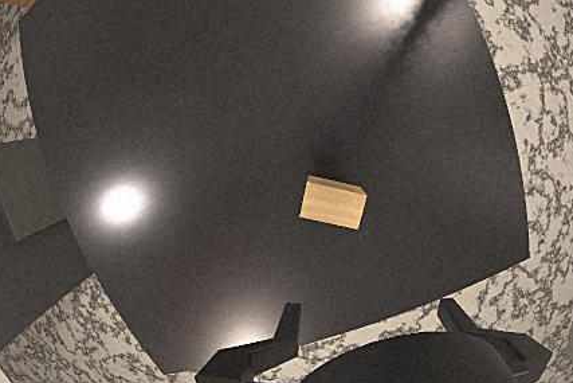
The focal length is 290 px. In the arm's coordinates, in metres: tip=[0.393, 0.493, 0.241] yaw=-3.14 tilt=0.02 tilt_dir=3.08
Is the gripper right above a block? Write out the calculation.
Block: at (333, 202)
Where the gripper would land: (338, 200)
Gap right in the picture ≈ -0.005 m
Gap up in the picture ≈ -0.001 m
Picture right, in the arm's axes = (cos(yaw), sin(yaw)) = (cos(-3.14), sin(-3.14)) = (-1.000, -0.002)
Picture up, in the arm's axes = (-sin(yaw), cos(yaw)) = (0.002, -1.000)
Move = gap right × picture right + gap up × picture up = -0.005 × (-1.000, -0.002) + (-0.001) × (0.002, -1.000) = (0.005, 0.001) m
Target = tip + move = (0.393, 0.493) + (0.005, 0.001) = (0.398, 0.494) m
Distance to move = √(0.005² + 0.001²) = 0.005 m
Lined up (within 0.02 m)? 0.005 < 0.02, so yes
